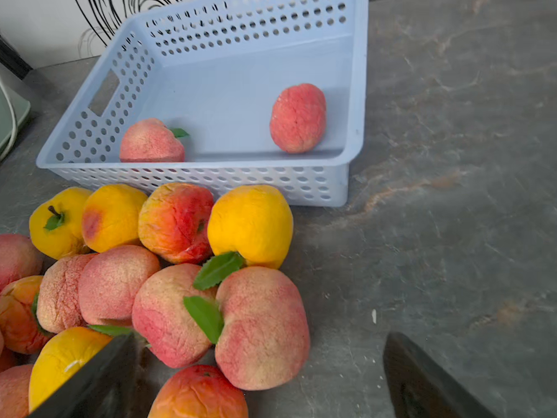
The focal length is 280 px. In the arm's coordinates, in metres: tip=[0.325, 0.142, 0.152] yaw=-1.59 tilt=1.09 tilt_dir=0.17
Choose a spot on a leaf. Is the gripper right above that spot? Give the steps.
Leaf: pixel (203, 310)
Going straight down, the gripper lands at: (326, 371)
Error right in the image ≈ -0.059 m
Error up in the image ≈ 0.027 m
Image right, in the arm's axes = (cos(yaw), sin(yaw)) = (cos(-1.59), sin(-1.59)) = (-0.019, -1.000)
Image up, in the arm's axes = (-sin(yaw), cos(yaw)) = (1.000, -0.019)
Move = error right · image right + error up · image up = -0.059 · (-0.019, -1.000) + 0.027 · (1.000, -0.019) = (0.028, 0.058) m
Target = tip + move = (0.325, 0.142) + (0.028, 0.058) = (0.353, 0.200) m
Length of the move = √(0.028² + 0.058²) = 0.064 m
Lined up (within 0.02 m)? 0.064 ≥ 0.02, so no
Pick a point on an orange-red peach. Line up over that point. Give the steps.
Orange-red peach: pixel (264, 340)
Going straight down, the gripper lands at: (326, 371)
Error right in the image ≈ -0.025 m
Error up in the image ≈ 0.013 m
Image right, in the arm's axes = (cos(yaw), sin(yaw)) = (cos(-1.59), sin(-1.59)) = (-0.019, -1.000)
Image up, in the arm's axes = (-sin(yaw), cos(yaw)) = (1.000, -0.019)
Move = error right · image right + error up · image up = -0.025 · (-0.019, -1.000) + 0.013 · (1.000, -0.019) = (0.013, 0.025) m
Target = tip + move = (0.325, 0.142) + (0.013, 0.025) = (0.338, 0.167) m
Length of the move = √(0.013² + 0.025²) = 0.028 m
Lined up already (within 0.02 m)? 0.028 ≥ 0.02, so no
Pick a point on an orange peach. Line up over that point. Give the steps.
Orange peach: pixel (116, 272)
Going straight down, the gripper lands at: (326, 371)
Error right in the image ≈ -0.144 m
Error up in the image ≈ 0.059 m
Image right, in the arm's axes = (cos(yaw), sin(yaw)) = (cos(-1.59), sin(-1.59)) = (-0.019, -1.000)
Image up, in the arm's axes = (-sin(yaw), cos(yaw)) = (1.000, -0.019)
Move = error right · image right + error up · image up = -0.144 · (-0.019, -1.000) + 0.059 · (1.000, -0.019) = (0.062, 0.143) m
Target = tip + move = (0.325, 0.142) + (0.062, 0.143) = (0.387, 0.285) m
Length of the move = √(0.062² + 0.143²) = 0.156 m
Lined up already (within 0.02 m)? 0.156 ≥ 0.02, so no
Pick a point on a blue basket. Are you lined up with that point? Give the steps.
Blue basket: pixel (203, 59)
Going straight down, the gripper lands at: (326, 371)
Error right in the image ≈ -0.141 m
Error up in the image ≈ 0.391 m
Image right, in the arm's axes = (cos(yaw), sin(yaw)) = (cos(-1.59), sin(-1.59)) = (-0.019, -1.000)
Image up, in the arm's axes = (-sin(yaw), cos(yaw)) = (1.000, -0.019)
Move = error right · image right + error up · image up = -0.141 · (-0.019, -1.000) + 0.391 · (1.000, -0.019) = (0.394, 0.134) m
Target = tip + move = (0.325, 0.142) + (0.394, 0.134) = (0.719, 0.276) m
Length of the move = √(0.394² + 0.134²) = 0.416 m
Lined up (within 0.02 m)? 0.416 ≥ 0.02, so no
